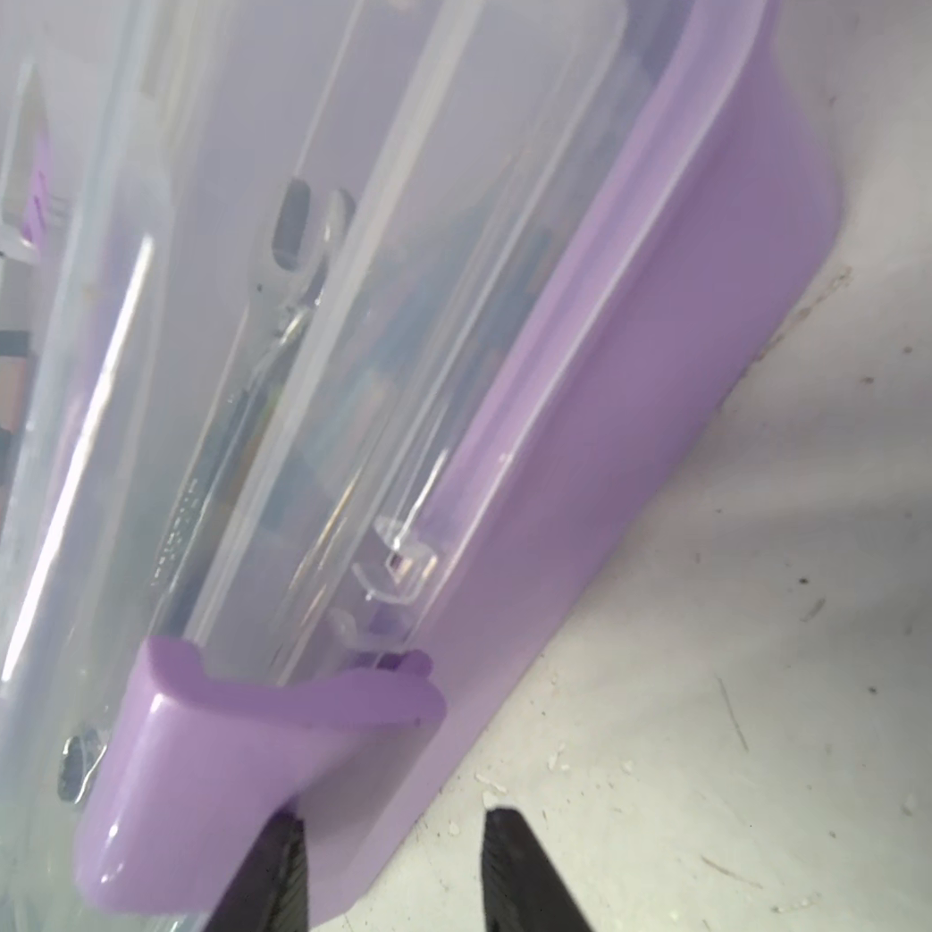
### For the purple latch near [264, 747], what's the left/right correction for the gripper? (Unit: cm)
Left 1.8 cm.

